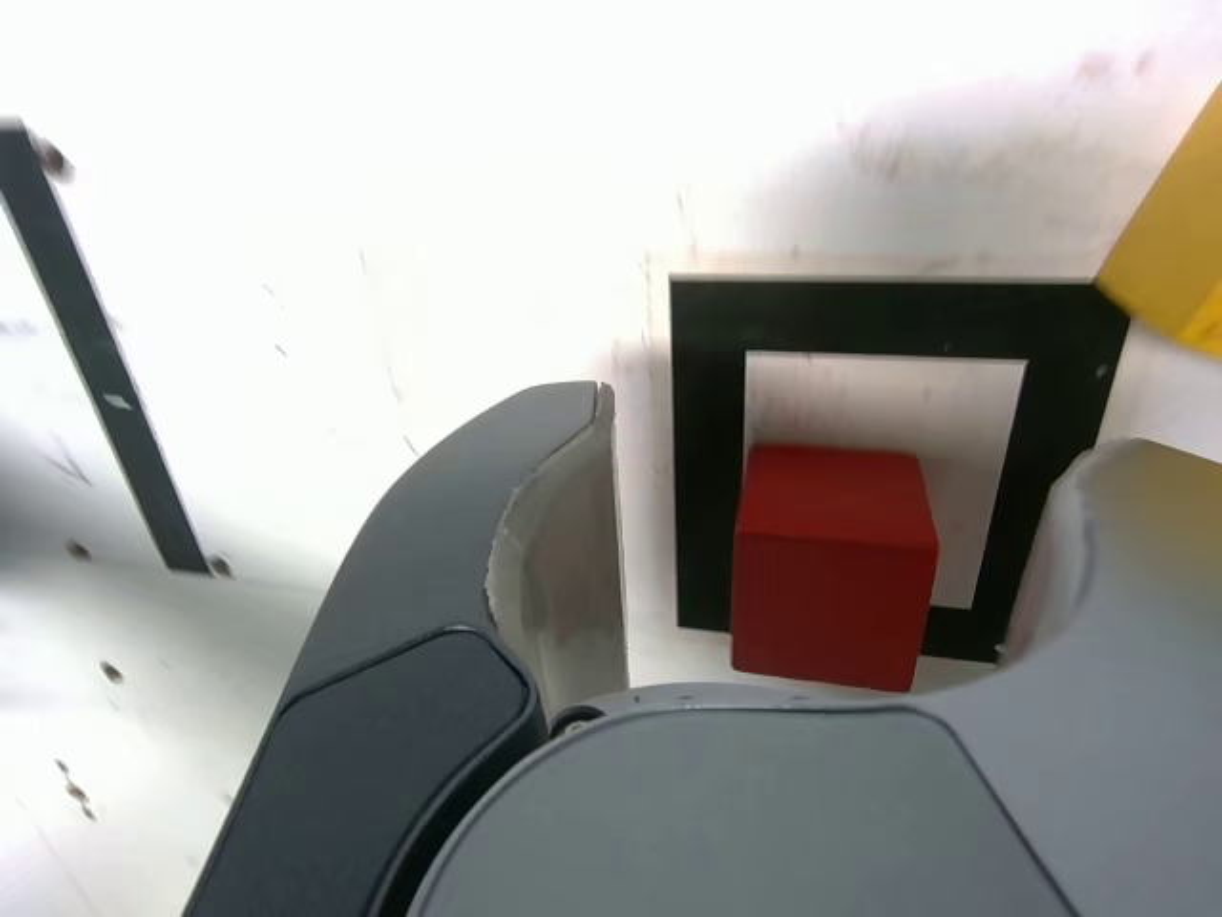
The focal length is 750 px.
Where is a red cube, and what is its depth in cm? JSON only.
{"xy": [833, 535], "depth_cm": 15.1}
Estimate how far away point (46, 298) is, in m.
0.223
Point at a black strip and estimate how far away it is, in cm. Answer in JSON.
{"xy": [35, 214], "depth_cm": 20.9}
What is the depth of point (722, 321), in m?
0.176
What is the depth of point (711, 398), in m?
0.186
